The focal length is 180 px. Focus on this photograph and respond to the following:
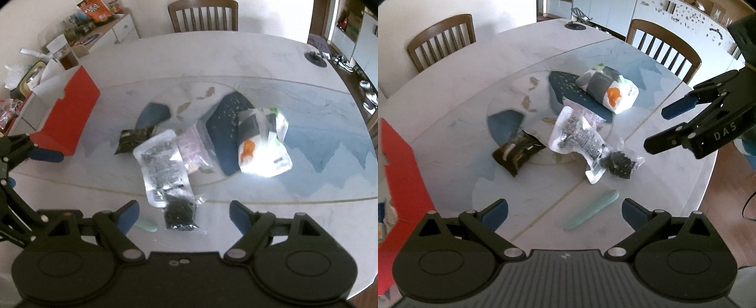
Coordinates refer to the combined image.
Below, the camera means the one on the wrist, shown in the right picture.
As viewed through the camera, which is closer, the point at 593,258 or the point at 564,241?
the point at 593,258

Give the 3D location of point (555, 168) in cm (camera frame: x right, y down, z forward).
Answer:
(-2.0, 1.3, 26.4)

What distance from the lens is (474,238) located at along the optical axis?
0.070 metres

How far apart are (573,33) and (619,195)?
542mm

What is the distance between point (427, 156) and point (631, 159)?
361 mm

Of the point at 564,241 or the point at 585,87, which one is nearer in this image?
the point at 564,241

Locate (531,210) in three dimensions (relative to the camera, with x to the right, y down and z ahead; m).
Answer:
(-0.051, 0.069, 0.232)

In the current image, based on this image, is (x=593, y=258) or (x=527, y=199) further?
(x=527, y=199)

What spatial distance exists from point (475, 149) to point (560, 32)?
19.63 inches

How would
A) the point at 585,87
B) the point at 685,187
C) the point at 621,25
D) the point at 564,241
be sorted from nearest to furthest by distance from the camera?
the point at 564,241
the point at 685,187
the point at 585,87
the point at 621,25

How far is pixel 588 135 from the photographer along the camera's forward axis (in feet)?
0.810

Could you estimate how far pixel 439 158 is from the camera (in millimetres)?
248

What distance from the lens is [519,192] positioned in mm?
242

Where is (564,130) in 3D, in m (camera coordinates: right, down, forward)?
(-0.005, -0.040, 0.238)

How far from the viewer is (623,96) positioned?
0.303 metres

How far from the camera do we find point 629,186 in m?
0.263

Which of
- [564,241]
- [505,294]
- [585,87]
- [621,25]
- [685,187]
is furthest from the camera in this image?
[621,25]

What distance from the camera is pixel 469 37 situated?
77.2cm

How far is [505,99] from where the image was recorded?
0.325 metres

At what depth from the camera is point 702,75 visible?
1.244m

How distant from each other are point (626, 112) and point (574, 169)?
171mm

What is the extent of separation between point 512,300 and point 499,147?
0.771ft

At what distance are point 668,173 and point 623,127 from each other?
0.119 meters
